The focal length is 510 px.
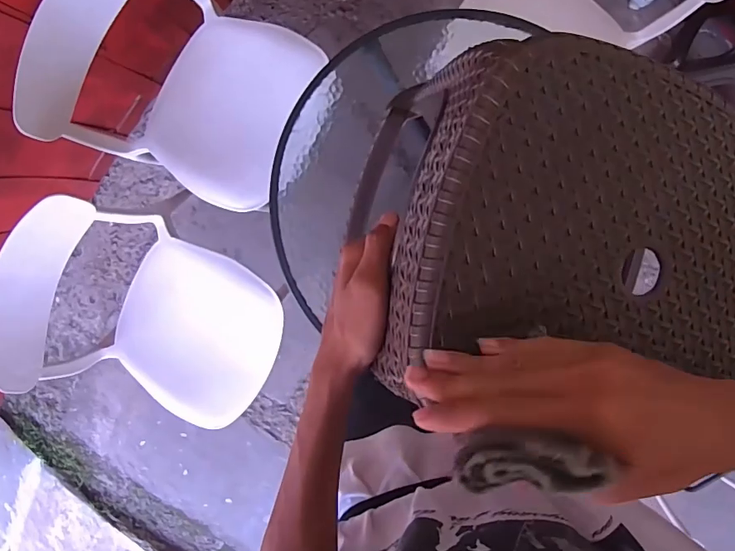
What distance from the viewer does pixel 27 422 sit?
160.5 cm

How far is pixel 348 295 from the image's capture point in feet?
1.202

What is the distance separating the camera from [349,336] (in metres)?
0.368

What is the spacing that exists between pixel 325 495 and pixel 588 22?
3.032 feet

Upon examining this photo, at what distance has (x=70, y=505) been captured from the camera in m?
1.601

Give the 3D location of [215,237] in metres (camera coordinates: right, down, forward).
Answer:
(-0.455, -0.110, 1.464)

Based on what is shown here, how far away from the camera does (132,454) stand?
1.605 meters

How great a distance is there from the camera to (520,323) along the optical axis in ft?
0.934

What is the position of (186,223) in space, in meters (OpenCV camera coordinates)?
(-0.559, -0.151, 1.477)

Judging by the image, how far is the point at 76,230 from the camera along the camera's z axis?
74.4 centimetres

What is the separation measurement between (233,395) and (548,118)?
95.2 cm

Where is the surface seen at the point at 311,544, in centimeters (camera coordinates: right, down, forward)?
(-5.6, 22.0, 38.0)

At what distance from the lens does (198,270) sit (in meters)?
1.019

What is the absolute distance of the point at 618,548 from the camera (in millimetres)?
355
